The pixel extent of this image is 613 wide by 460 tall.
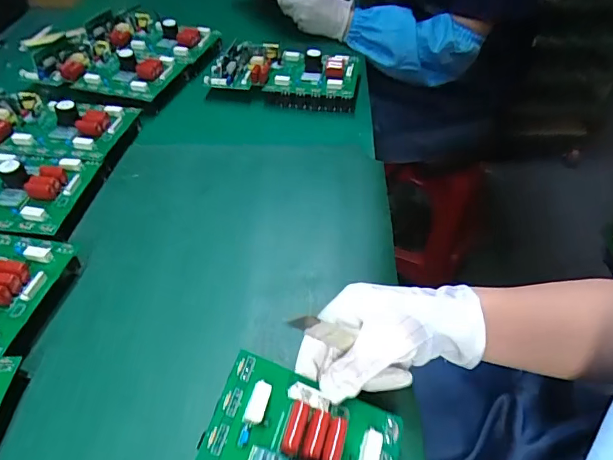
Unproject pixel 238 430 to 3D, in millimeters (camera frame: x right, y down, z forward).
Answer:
(-42, 123, 272)

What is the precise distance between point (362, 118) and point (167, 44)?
350 mm

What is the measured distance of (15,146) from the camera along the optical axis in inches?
20.84

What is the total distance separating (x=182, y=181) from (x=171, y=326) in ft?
0.605

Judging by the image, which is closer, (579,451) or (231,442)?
(231,442)

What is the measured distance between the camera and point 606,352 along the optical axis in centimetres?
36.6

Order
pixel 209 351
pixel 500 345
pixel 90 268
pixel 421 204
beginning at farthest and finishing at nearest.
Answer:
pixel 421 204
pixel 90 268
pixel 209 351
pixel 500 345

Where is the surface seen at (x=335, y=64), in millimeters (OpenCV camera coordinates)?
(44, -251, 670)

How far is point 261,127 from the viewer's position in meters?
0.671

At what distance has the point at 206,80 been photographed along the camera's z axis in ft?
2.168

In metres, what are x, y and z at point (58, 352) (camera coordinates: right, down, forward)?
(-0.218, 0.108, 0.388)

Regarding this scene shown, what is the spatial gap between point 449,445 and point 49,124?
591 millimetres

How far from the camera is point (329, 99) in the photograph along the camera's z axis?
64.4cm

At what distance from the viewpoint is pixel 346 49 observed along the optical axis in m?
0.813

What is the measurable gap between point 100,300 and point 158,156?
21.8 cm

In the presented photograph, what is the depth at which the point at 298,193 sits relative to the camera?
527 millimetres

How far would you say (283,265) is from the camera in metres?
0.460

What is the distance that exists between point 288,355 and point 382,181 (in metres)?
0.257

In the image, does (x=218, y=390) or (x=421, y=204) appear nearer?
(x=218, y=390)

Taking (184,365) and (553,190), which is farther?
(553,190)

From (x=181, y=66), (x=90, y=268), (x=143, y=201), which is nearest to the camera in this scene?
(x=90, y=268)

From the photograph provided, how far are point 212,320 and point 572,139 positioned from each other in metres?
1.630

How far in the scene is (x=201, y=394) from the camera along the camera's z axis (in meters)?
0.375
